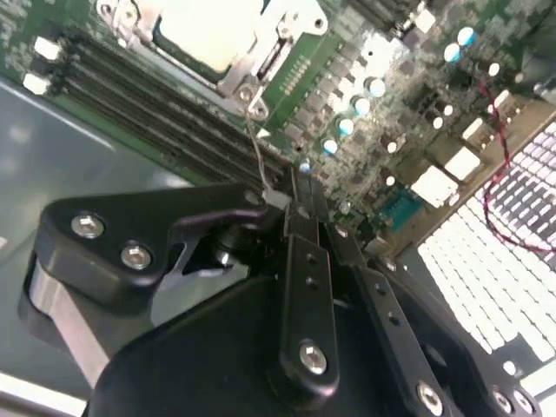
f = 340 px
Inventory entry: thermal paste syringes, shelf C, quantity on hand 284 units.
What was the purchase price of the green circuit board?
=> The photo does not show what the circuit board cost, so I cannot tell.
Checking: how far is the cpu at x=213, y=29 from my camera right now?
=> Its depth is about 17.5 centimetres.
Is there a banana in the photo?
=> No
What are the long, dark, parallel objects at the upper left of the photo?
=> Memory module slots
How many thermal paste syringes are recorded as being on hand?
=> The entry records 284 units on hand.
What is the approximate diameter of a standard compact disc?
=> A standard compact disc is approximately 12 centimetres in diameter.
